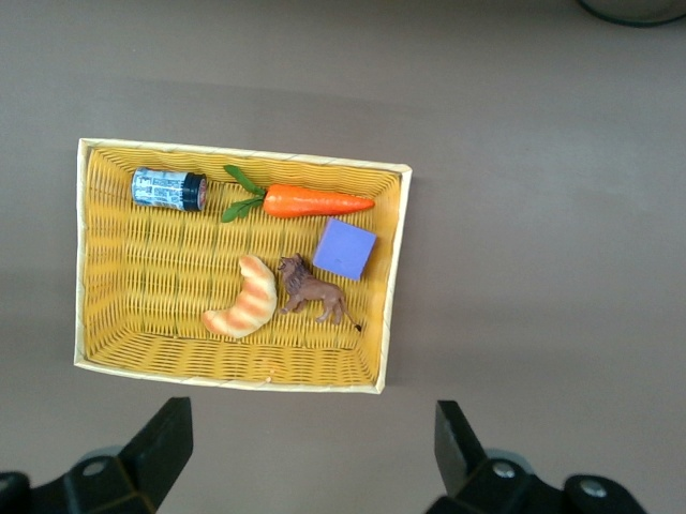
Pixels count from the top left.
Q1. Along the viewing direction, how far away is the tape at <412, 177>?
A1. I can't see the tape here.

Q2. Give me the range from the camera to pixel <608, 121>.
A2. The camera is 573 mm from pixel <608, 121>.

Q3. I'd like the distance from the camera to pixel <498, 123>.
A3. The depth is 565 mm.

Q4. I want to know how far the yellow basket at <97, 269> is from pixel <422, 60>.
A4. The distance is about 500 mm.

